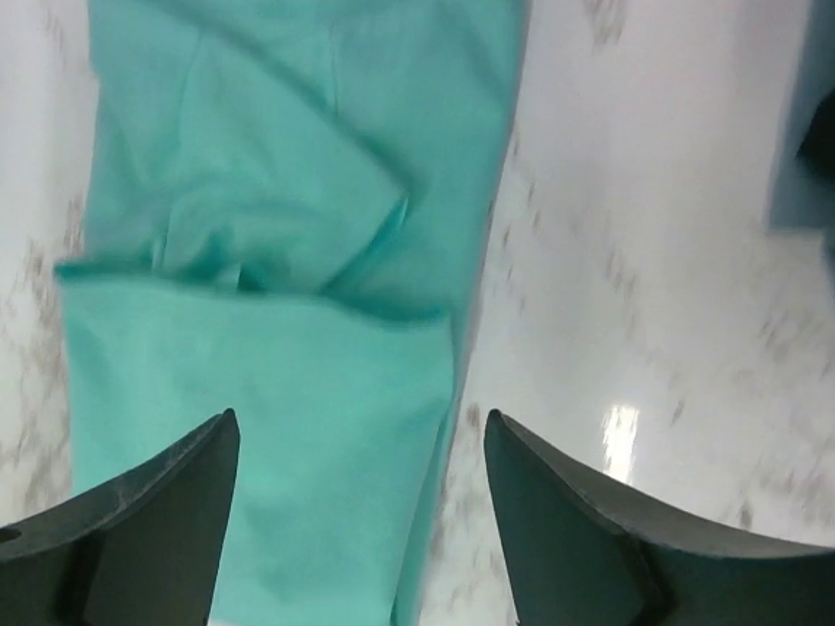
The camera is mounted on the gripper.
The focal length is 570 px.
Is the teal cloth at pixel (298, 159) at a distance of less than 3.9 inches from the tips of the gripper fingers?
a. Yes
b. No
b
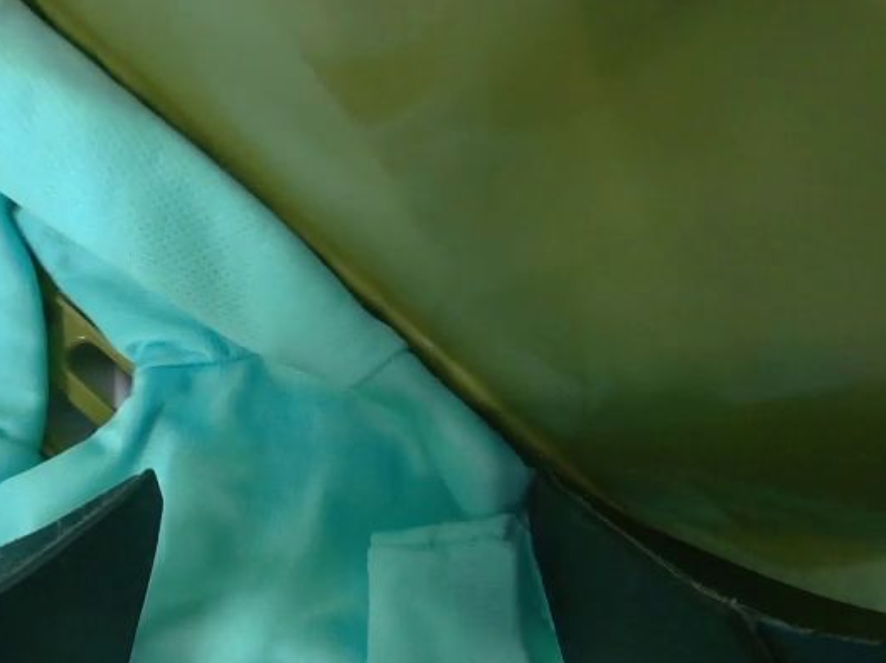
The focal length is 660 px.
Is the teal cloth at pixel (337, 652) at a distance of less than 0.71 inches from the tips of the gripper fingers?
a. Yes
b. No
b
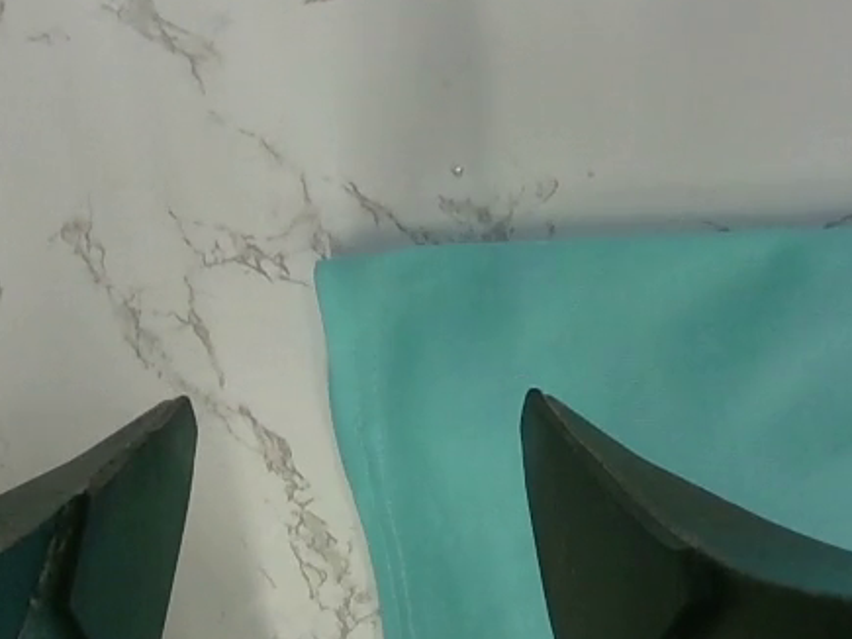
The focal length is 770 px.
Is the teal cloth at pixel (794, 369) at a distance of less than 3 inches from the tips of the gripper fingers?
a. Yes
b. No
b
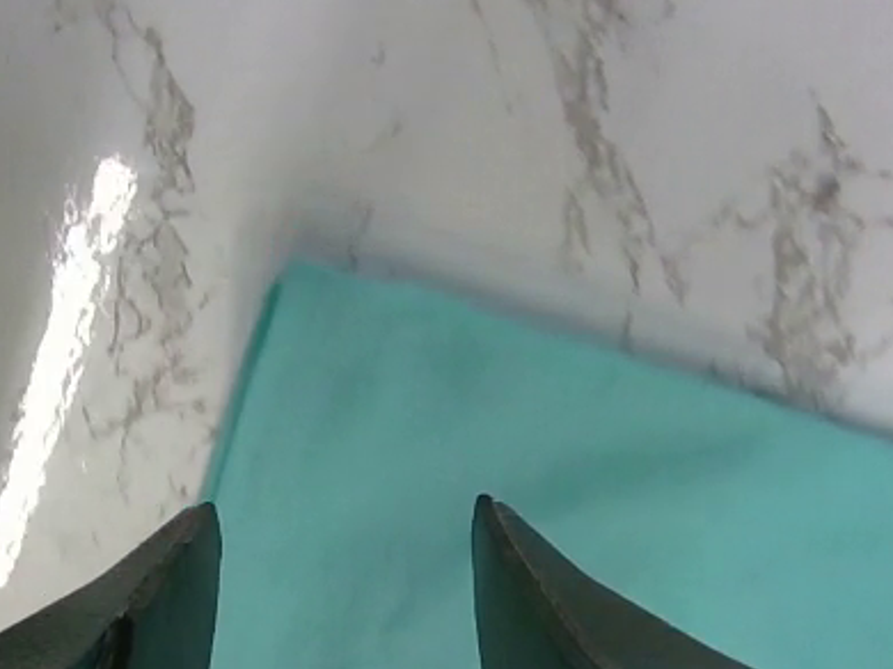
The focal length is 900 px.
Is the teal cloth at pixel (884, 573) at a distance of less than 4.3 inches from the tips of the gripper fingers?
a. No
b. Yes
a
